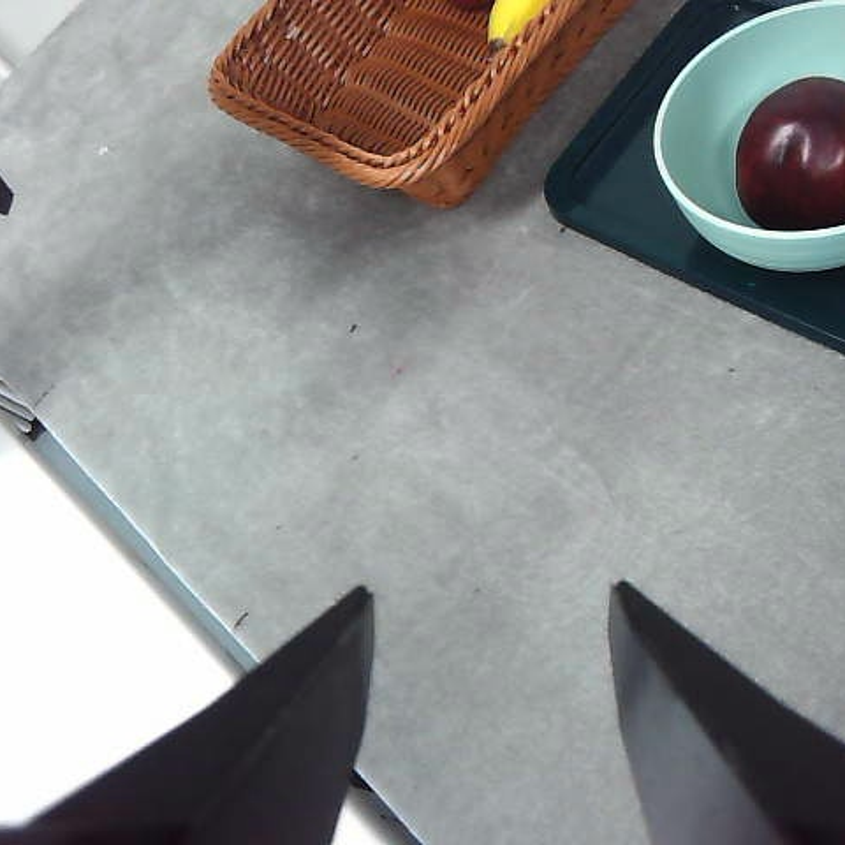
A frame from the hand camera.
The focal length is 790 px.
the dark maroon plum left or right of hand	Right.
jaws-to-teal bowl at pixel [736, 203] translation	11 centimeters to the right, 3 centimeters up, 27 centimeters forward.
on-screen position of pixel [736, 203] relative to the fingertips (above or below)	Above.
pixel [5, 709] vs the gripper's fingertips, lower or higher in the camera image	Lower.
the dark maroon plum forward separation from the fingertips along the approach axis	22 centimeters.
